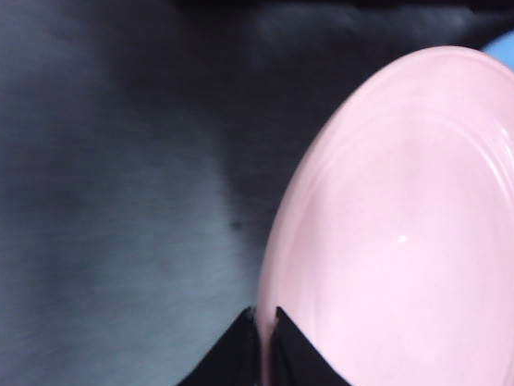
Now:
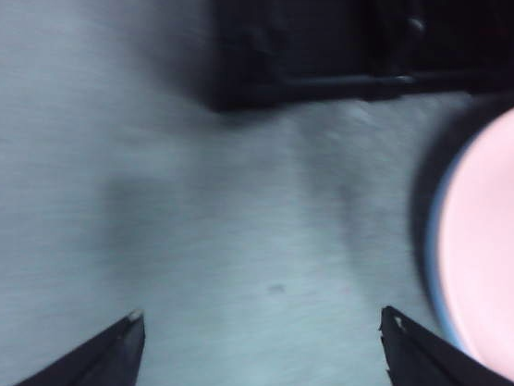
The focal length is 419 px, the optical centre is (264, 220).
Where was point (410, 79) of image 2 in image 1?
out of view
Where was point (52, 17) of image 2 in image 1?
out of view
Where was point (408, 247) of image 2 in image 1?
hidden
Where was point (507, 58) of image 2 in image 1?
out of view
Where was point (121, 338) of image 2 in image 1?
on the gripper
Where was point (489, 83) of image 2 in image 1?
out of view
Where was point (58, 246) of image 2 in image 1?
out of view
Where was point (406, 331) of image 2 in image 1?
on the gripper
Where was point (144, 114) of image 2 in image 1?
out of view
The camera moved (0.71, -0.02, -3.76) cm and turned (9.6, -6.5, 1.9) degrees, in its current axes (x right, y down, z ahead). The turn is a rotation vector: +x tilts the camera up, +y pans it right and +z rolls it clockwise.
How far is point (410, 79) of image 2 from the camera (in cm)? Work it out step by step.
In image 1: out of view, so can't triangulate
Depth: about 26.2 cm
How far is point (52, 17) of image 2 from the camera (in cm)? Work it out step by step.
In image 1: out of view, so can't triangulate
Depth: about 25.3 cm
